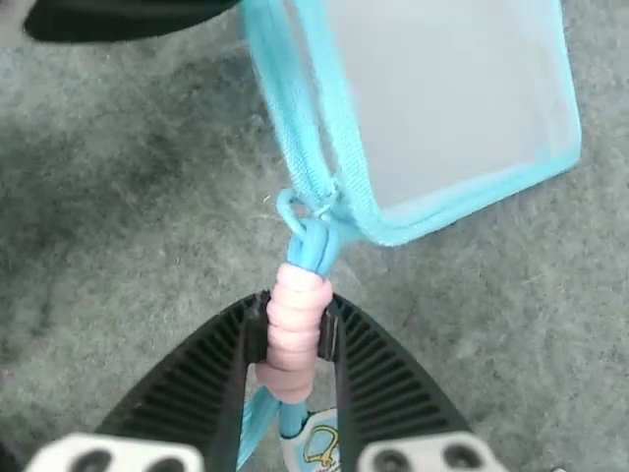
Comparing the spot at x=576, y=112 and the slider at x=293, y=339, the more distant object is the spot at x=576, y=112.
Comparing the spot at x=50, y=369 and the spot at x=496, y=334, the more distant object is the spot at x=496, y=334.
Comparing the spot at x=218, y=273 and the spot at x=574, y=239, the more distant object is the spot at x=574, y=239.
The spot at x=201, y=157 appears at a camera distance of 0.25 meters.
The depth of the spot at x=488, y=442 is 0.27 meters.
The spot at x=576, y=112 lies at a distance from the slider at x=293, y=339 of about 0.26 meters.
